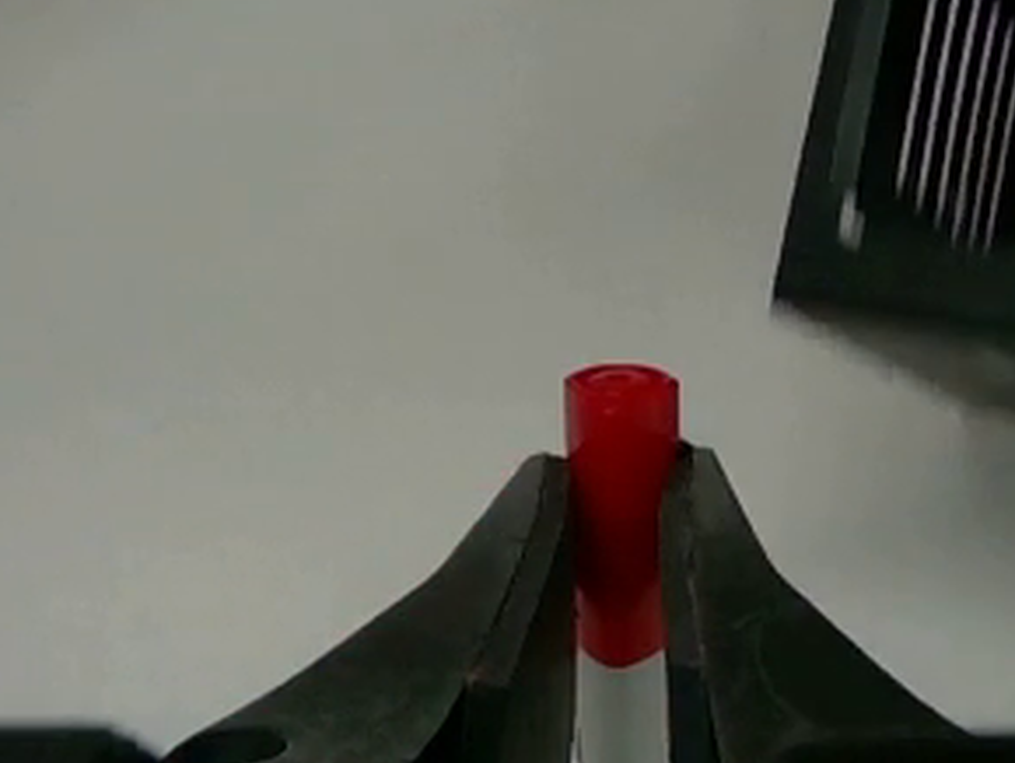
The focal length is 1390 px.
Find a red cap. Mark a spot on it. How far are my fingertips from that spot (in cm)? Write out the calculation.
Where the fingertips would meet: at (627, 483), depth ≈ 14.9 cm
Red cap: at (617, 400), depth ≈ 14.2 cm
Ahead = object depth - fingertip depth = 14.2 - 14.9 = -0.7 cm
Right of the fingertips ≈ -0.1 cm
Down from the fingertips ≈ -0.9 cm
Distance = sqrt(ahead^2 + right^2 + down^2) = sqrt((-0.7)^2 + (-0.1)^2 + (-0.9)^2) = 1.1 cm
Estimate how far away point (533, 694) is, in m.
0.10
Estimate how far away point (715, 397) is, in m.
0.39
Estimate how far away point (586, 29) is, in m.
0.43
